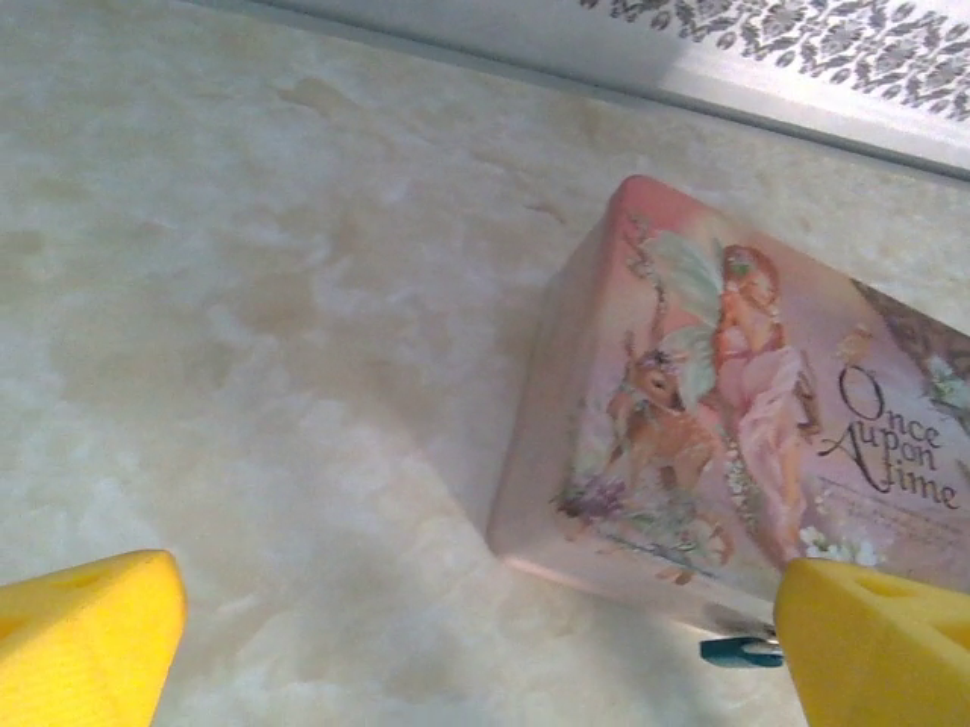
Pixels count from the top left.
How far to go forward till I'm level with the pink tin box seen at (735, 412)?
14.0 centimetres
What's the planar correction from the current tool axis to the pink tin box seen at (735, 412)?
Right: 10.4 centimetres and down: 5.0 centimetres
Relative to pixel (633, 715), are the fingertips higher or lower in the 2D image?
Higher
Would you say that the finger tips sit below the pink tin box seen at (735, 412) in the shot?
Yes
